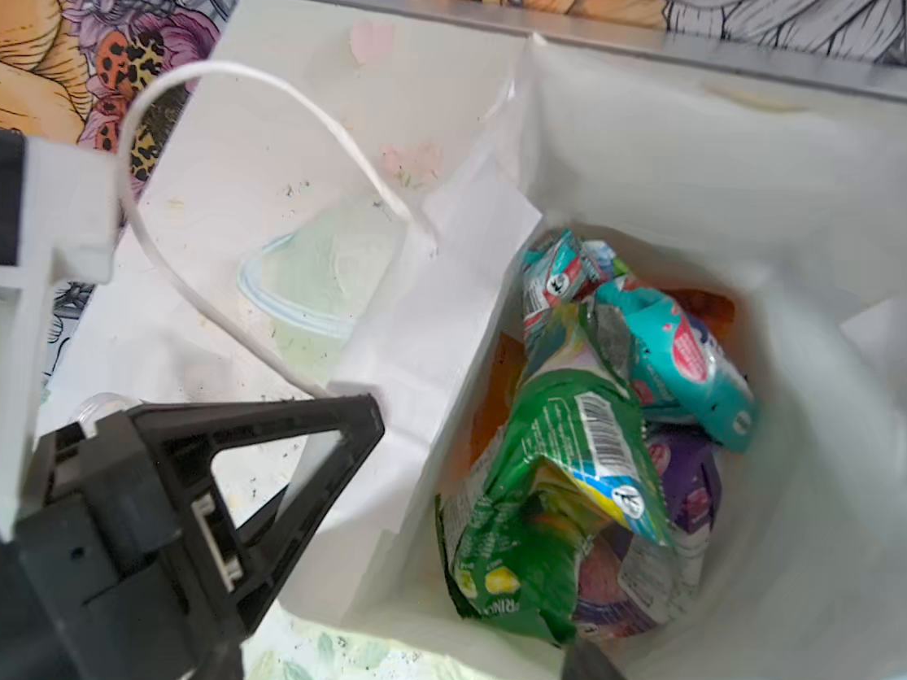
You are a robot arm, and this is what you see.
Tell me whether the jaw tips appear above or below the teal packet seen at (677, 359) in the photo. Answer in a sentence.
The jaw tips appear below the teal packet seen at (677, 359) in the photo.
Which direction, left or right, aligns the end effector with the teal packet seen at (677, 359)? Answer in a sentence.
The answer is right.
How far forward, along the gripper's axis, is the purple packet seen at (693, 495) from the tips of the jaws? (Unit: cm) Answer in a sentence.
The purple packet seen at (693, 495) is 14.3 cm ahead.
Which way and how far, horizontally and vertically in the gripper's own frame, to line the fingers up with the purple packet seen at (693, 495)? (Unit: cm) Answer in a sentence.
In the gripper's frame, pointing the fingers straight at the purple packet seen at (693, 495) calls for a shift of 14.2 cm to the right and 8.3 cm down.
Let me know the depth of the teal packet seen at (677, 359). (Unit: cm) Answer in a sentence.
It's roughly 23.4 cm from the lens.
